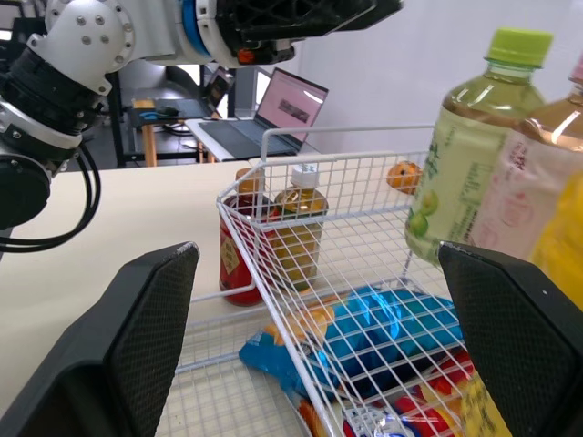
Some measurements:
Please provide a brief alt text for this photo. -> Gripper beside a wire rack of groceries
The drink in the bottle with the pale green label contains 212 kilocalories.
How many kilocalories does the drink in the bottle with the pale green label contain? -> 212 kilocalories
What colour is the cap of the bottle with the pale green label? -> The cap is light green.
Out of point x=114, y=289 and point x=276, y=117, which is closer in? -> point x=114, y=289
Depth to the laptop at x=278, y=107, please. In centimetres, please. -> 117.7 cm
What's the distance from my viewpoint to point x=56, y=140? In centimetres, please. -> 27.1 cm
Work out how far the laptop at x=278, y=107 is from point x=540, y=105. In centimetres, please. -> 103.6 cm
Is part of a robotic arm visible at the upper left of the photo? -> Yes, it is.
